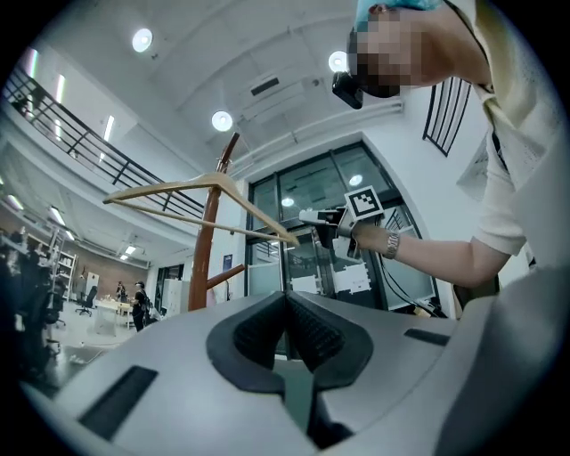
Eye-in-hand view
### Tell me the distance between the camera and the spot at (205, 256). Use m.
~0.26 m

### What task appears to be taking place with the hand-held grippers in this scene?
Handling a clothes hanger

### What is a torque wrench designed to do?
It tightens a nut or bolt to a specific torque.

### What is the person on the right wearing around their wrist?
A wristwatch

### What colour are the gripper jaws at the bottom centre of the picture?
The gripper jaws are black.

